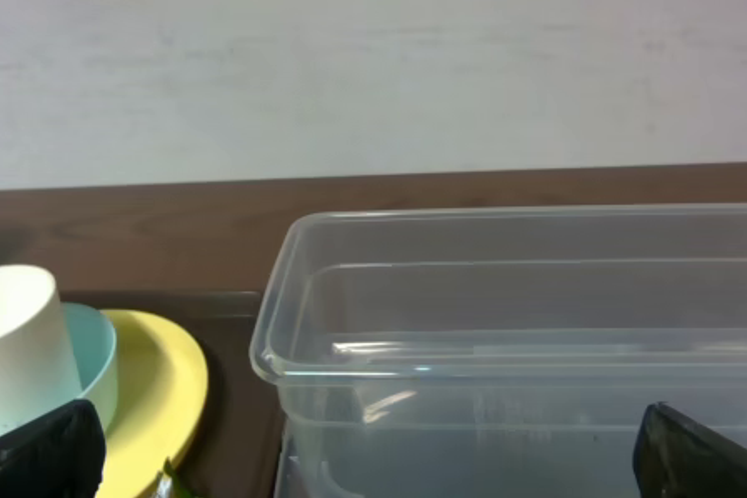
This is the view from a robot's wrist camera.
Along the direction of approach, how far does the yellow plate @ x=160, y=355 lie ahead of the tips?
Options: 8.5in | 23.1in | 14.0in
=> 8.5in
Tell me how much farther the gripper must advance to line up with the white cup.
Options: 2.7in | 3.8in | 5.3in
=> 5.3in
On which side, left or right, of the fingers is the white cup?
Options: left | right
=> left
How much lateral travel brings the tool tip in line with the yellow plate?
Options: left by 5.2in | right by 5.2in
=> left by 5.2in
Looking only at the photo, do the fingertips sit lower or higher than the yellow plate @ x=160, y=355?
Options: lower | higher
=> lower
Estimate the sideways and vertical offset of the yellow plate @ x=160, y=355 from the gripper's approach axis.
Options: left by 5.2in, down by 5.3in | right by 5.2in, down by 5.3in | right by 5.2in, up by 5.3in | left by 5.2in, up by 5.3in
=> left by 5.2in, down by 5.3in
